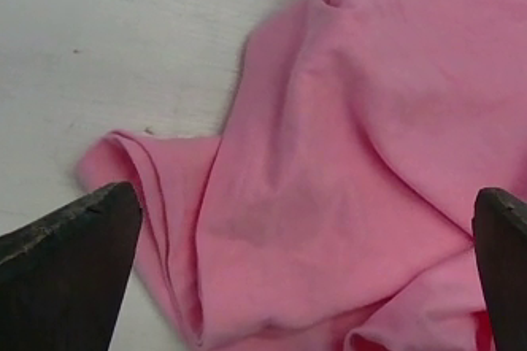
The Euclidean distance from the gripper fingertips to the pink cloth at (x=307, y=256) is 0.152m.
